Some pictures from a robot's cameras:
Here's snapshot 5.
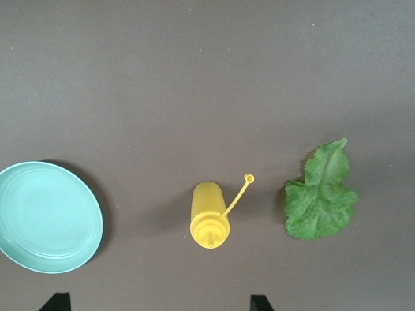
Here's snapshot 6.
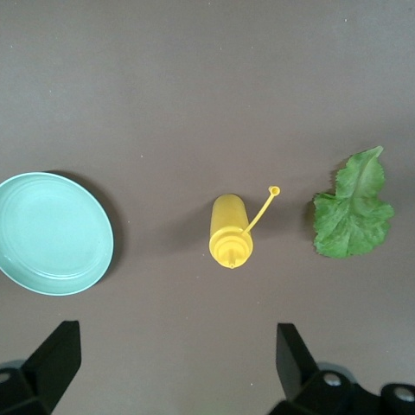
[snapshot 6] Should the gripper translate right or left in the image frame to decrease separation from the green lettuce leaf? right
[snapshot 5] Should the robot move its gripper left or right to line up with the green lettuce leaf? right
